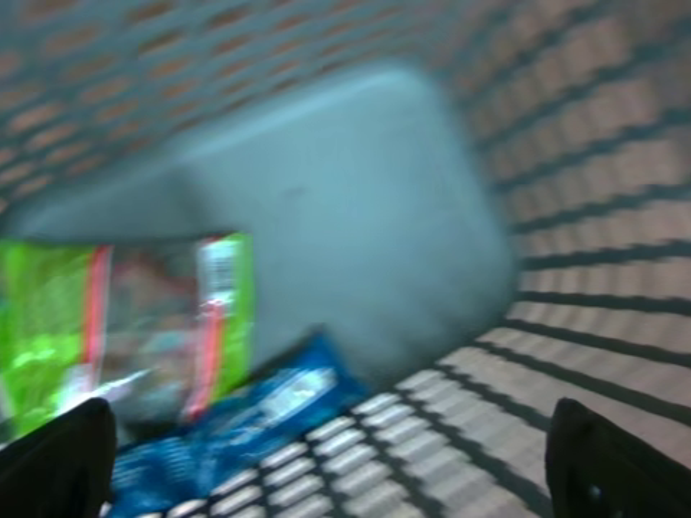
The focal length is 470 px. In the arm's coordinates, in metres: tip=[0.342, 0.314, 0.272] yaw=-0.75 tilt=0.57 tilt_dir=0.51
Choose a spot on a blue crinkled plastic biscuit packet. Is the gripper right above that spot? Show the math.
Blue crinkled plastic biscuit packet: at (170, 469)
Where the gripper would land: (256, 332)
Gap right in the image ≈ -0.054 m
Gap up in the image ≈ -0.083 m
Image right, in the arm's axes = (cos(yaw), sin(yaw)) = (cos(-0.75), sin(-0.75)) = (0.732, -0.682)
Image up, in the arm's axes = (-sin(yaw), cos(yaw)) = (0.682, 0.732)
Move = gap right × image right + gap up × image up = -0.054 × (0.732, -0.682) + (-0.083) × (0.682, 0.732) = (-0.096, -0.024) m
Target = tip + move = (0.342, 0.314) + (-0.096, -0.024) = (0.246, 0.290) m
Length of the move = √((-0.096)² + (-0.024)²) = 0.099 m
Lined up (within 0.02 m)? 0.099 ≥ 0.02, so no
